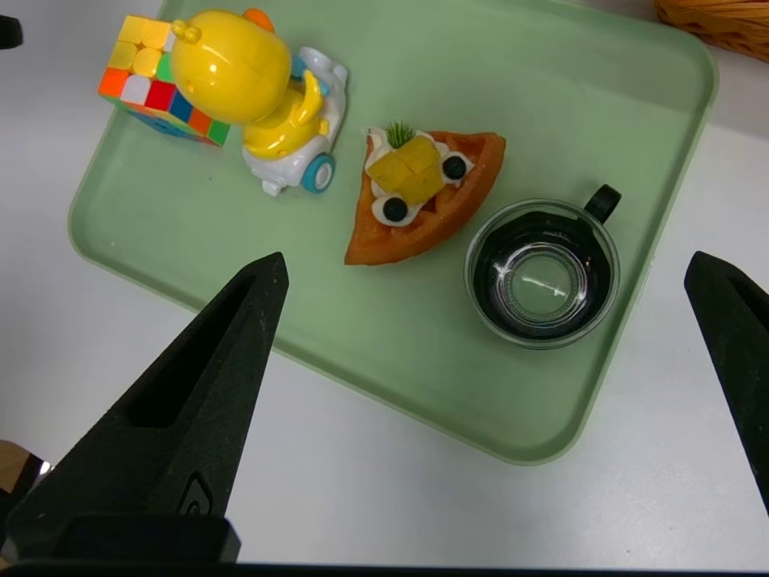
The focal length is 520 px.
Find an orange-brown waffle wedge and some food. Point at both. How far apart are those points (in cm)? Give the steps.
Orange-brown waffle wedge: at (384, 245), depth ≈ 29.6 cm
Food: at (430, 173), depth ≈ 27.4 cm
Offset across the image ≈ 4.5 cm
Depth offset = 29.6 − 27.4 = 2.2 cm
Total distance = √(offset across the image² + depth offset²) = √(4.5² + 2.2²) = 5.0 cm
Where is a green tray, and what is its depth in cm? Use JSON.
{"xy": [583, 81], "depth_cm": 32.1}
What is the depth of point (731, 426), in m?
0.280
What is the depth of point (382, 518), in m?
0.310
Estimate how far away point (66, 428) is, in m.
0.362
